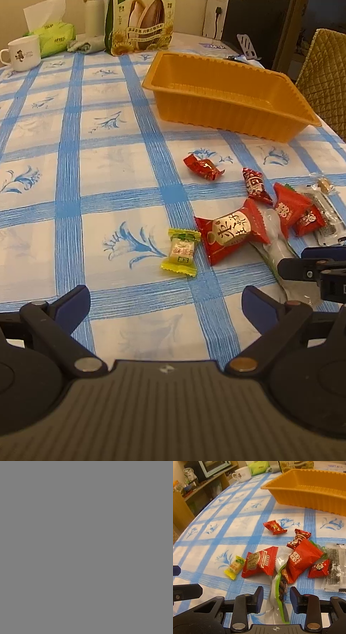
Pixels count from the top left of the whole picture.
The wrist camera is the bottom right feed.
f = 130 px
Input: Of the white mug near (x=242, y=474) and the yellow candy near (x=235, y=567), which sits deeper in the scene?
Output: The white mug.
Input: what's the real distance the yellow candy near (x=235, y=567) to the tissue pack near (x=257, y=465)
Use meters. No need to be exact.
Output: About 0.73 m.
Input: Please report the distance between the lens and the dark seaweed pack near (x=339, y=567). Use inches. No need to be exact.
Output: About 7 in.
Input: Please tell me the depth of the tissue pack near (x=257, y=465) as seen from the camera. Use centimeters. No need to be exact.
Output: About 64 cm.
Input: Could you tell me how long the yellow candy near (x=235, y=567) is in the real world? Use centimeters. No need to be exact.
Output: About 5 cm.
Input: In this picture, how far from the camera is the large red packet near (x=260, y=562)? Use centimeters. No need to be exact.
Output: About 20 cm.
